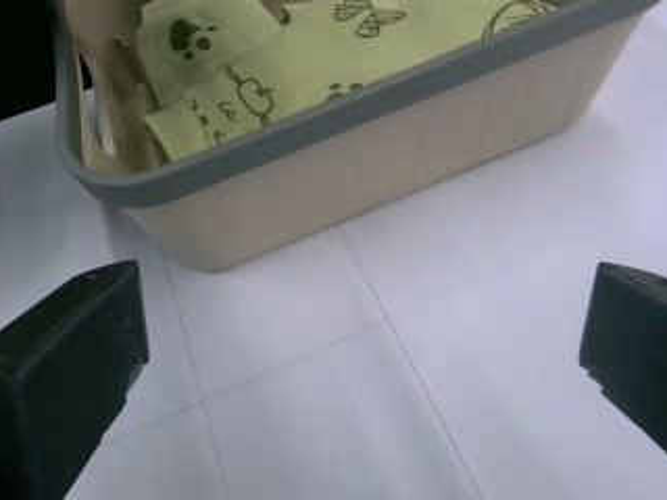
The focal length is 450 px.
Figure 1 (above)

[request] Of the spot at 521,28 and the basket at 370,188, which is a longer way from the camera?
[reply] The basket at 370,188 sits farther back.
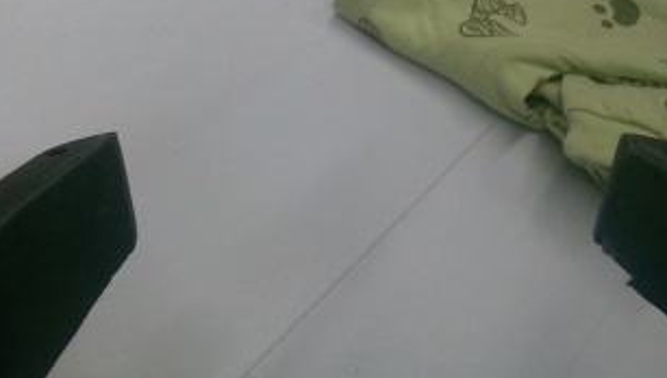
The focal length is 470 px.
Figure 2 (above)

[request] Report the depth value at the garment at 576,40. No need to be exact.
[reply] The camera is 9 inches from the garment at 576,40.
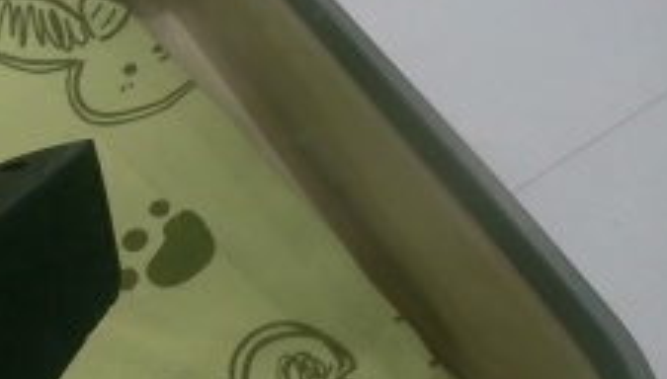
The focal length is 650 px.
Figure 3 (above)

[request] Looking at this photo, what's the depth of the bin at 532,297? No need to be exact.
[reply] It's roughly 5 inches from the lens.
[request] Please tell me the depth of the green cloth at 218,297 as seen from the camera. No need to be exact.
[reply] That's 7 inches.
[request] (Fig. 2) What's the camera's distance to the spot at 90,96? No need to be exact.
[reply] Roughly 9 inches.
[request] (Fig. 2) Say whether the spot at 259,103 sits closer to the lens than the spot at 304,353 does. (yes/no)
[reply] No.
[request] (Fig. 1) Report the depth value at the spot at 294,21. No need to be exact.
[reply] Its depth is about 11 inches.
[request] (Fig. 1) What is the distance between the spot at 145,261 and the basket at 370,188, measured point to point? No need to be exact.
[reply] My estimate is 5 inches.
